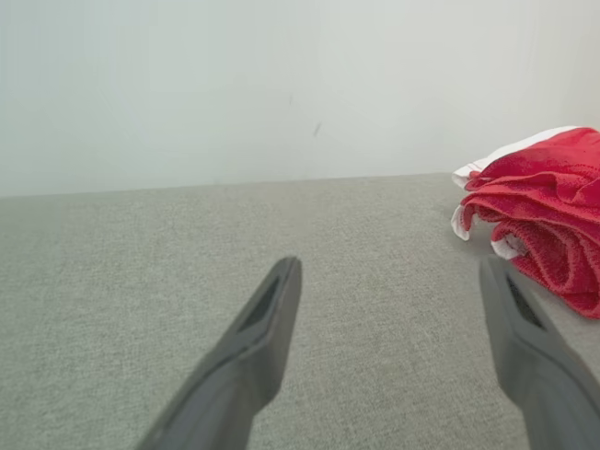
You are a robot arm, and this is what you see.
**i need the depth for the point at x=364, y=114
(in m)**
Approximately 0.544 m.

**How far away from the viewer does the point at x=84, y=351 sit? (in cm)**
Approximately 21.0 cm.

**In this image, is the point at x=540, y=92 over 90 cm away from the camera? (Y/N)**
N.

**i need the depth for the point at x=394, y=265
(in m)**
Approximately 0.266 m.

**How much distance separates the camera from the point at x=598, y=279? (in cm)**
Approximately 21.8 cm.

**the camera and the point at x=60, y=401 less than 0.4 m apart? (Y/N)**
Y.

